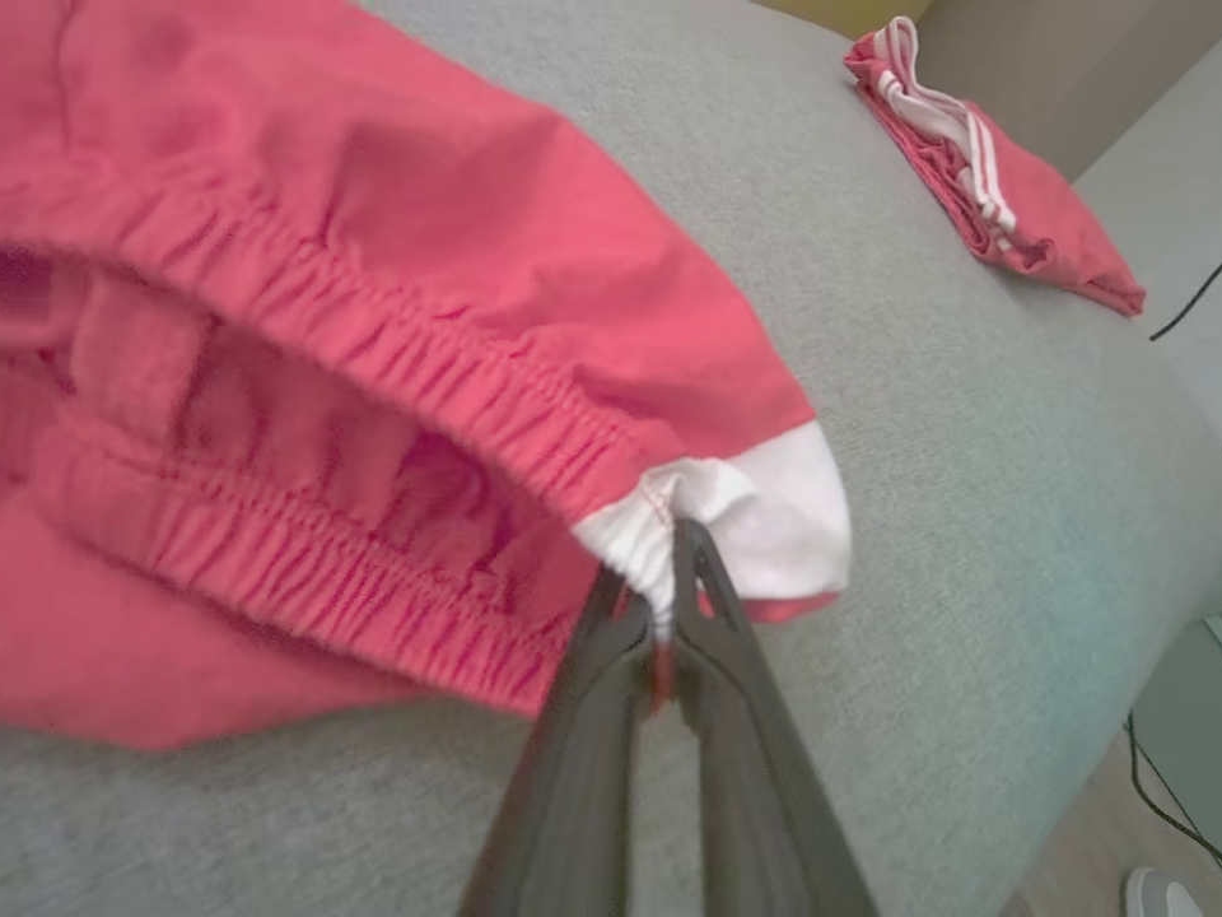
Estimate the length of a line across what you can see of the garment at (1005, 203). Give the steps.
Actual size: about 22.8 cm
Edges: (853, 46), (1102, 303)
Apparent size = sqrt((1102 - 853)^2 + (303 - 46)^2) = 358 px
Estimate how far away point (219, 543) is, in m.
0.094
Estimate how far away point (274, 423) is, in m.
0.097
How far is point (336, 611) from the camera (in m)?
0.100
